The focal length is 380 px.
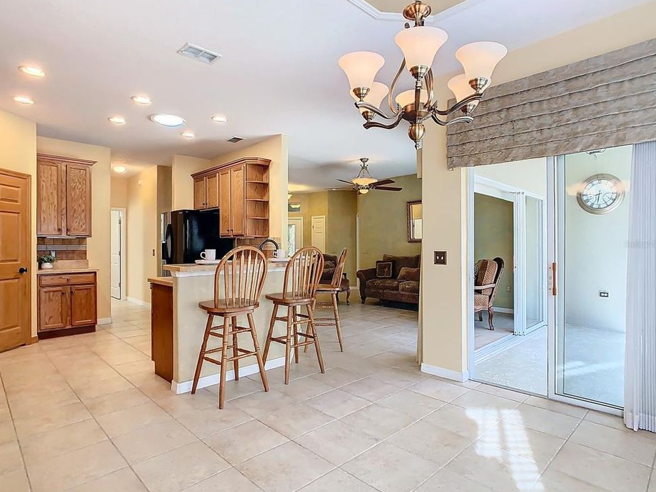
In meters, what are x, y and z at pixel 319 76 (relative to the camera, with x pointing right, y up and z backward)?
(-0.07, 1.51, -3.36)

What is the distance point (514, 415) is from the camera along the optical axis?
8.60 ft

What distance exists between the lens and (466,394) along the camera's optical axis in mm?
3003

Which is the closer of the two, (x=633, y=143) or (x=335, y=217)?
(x=633, y=143)

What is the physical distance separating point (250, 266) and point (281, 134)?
102 inches

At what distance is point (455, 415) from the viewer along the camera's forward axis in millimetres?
2622

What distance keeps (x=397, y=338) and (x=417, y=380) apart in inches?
62.9

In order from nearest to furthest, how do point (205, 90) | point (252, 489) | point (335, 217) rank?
point (252, 489) → point (205, 90) → point (335, 217)

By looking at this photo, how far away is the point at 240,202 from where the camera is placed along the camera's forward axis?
5.43 metres

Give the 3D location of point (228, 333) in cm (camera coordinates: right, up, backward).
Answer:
(-78, -68, -295)

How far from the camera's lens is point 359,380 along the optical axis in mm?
3317

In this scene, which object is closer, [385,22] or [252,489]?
[252,489]

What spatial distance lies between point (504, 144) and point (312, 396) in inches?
97.4

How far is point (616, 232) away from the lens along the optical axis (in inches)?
104

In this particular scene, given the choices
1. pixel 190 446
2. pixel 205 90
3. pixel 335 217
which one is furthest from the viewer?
pixel 335 217

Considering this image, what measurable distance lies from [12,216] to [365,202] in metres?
7.00

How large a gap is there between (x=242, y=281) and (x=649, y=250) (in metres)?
2.92

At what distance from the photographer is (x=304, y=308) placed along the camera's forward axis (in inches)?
209

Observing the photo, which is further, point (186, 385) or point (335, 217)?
point (335, 217)

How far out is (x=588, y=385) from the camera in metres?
2.79

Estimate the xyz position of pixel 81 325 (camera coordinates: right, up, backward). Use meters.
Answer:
(-3.36, -1.08, -5.16)

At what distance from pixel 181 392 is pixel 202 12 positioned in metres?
2.77

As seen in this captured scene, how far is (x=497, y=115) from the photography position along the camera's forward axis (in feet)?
9.80
